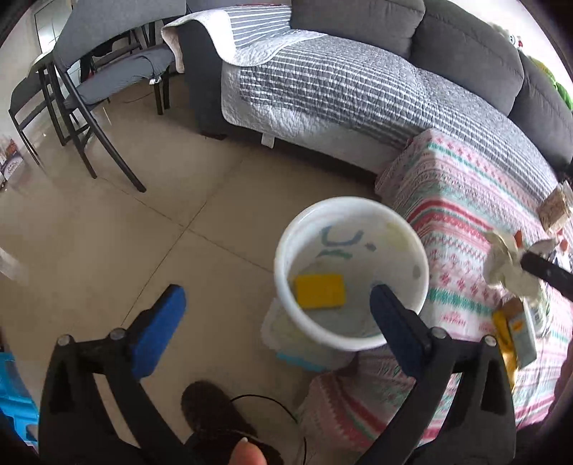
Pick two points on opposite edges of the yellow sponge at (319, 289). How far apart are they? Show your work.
Actual span ≈ 5.9 cm
Endpoints: (318, 274), (321, 308)
Apparent span = √((321 − 318)² + (308 − 274)²) = 34 px
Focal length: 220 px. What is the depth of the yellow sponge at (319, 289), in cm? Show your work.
Distance from the camera = focal length × actual span ÷ apparent span = 220 × 5.9 ÷ 34 = 38.2 cm
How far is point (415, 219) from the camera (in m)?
0.293
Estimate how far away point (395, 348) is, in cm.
7.3
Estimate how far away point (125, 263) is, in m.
0.539
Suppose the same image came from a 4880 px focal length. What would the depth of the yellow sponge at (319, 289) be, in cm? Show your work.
Distance from the camera = focal length × actual span ÷ apparent span = 4880 × 5.9 ÷ 34 = 846.8 cm
